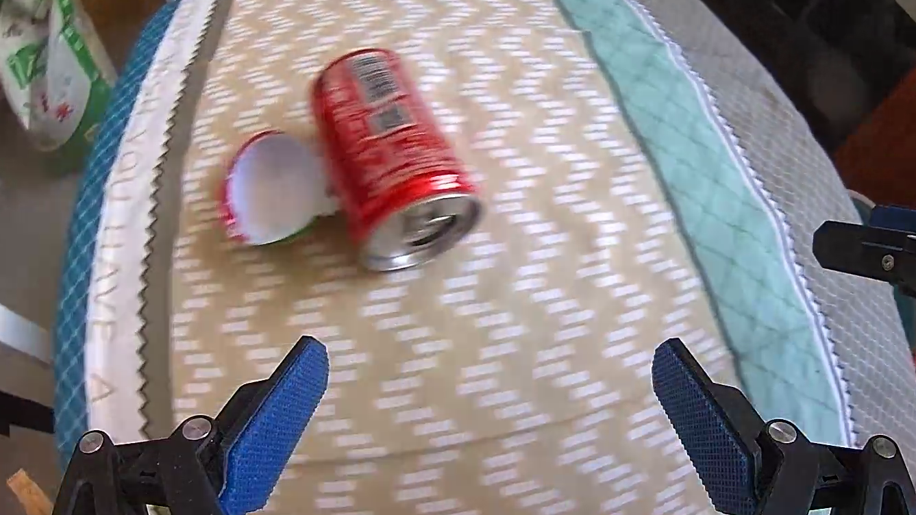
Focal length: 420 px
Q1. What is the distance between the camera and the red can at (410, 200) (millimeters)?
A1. 149mm.

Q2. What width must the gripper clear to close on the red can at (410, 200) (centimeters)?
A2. 5.0cm.

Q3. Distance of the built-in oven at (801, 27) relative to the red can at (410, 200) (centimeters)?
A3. 87.3cm.

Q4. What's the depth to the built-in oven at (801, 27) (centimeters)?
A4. 58.6cm.

